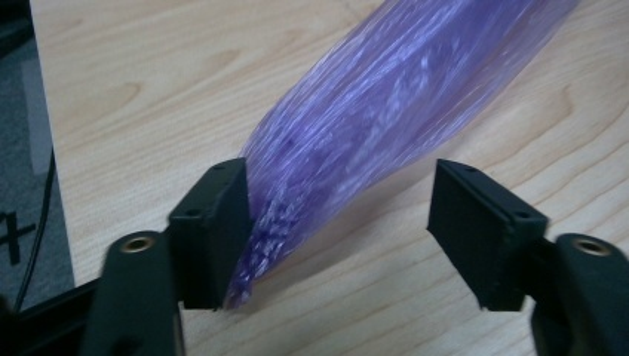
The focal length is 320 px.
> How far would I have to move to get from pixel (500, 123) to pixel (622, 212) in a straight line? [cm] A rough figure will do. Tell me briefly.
The distance of pixel (500, 123) from pixel (622, 212) is about 6 cm.
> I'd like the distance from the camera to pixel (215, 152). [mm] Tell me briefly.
The distance from the camera to pixel (215, 152) is 136 mm.
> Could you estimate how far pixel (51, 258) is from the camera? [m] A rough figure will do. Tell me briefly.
From the viewpoint of this photo, pixel (51, 258) is 0.73 m away.
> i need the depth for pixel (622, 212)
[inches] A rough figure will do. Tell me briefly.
Seen from the camera, pixel (622, 212) lies at a depth of 5 in.
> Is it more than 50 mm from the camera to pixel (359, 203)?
yes
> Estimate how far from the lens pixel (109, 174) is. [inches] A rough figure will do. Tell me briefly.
From the viewpoint of this photo, pixel (109, 174) is 5 in away.
